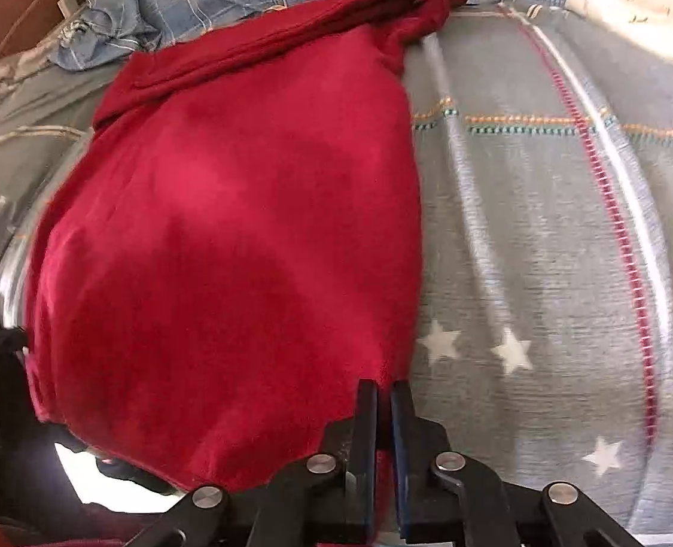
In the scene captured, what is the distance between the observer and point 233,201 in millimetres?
171

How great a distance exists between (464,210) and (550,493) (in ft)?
0.39

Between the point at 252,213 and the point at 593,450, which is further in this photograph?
the point at 252,213

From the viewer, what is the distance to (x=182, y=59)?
32.2cm

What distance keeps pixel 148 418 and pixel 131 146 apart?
0.23m

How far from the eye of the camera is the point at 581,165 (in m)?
0.14

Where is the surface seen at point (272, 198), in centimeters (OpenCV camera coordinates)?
(-2.9, -3.4, 16.5)

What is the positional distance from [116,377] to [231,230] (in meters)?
0.09

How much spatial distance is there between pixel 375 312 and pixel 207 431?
8.2 cm

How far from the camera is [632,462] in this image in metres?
0.09

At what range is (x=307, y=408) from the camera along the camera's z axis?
123mm

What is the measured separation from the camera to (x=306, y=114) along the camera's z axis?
0.641 ft

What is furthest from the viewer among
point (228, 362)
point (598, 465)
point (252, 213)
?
point (252, 213)

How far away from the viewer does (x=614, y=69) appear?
165 millimetres

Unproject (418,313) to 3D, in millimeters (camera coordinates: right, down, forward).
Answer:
(31, 15, 140)

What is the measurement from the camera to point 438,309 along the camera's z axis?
0.14 meters

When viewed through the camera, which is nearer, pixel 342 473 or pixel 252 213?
pixel 342 473

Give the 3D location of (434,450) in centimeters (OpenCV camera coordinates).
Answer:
(2.3, 4.3, 8.0)

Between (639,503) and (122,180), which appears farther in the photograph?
(122,180)

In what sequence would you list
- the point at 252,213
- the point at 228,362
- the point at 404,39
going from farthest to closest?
the point at 404,39 > the point at 252,213 > the point at 228,362

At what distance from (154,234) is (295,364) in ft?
0.37

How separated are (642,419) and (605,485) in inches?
1.11

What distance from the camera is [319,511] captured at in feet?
0.21
